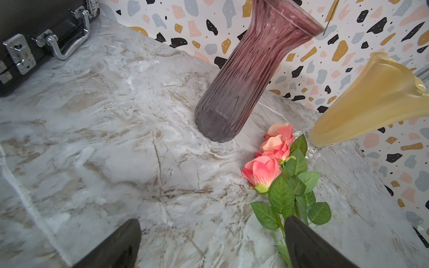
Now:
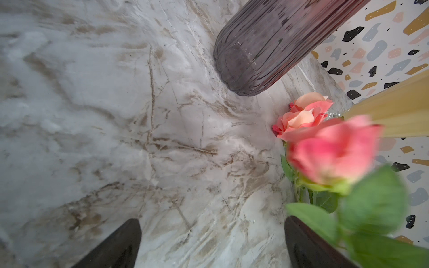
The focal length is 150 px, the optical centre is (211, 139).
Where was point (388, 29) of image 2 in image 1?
[321, 62]
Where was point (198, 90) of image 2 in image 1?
[189, 148]
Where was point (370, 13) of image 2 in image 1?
[302, 57]
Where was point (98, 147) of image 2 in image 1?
[130, 207]
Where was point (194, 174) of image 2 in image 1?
[198, 211]
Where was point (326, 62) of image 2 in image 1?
[288, 93]
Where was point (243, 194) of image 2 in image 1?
[242, 218]
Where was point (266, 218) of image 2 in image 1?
[268, 236]
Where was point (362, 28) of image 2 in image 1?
[302, 66]
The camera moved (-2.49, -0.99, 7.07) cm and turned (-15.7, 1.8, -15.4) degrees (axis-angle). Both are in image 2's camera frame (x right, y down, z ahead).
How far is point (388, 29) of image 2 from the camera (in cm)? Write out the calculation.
Match in image 1: (321, 62)
Lens distortion: small, but non-square pixels can throw off triangulation
Depth by eye: about 38.6 cm
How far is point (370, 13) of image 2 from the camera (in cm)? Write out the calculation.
Match in image 1: (302, 57)
Lens distortion: small, but non-square pixels can throw off triangulation
Depth by eye: about 36.3 cm
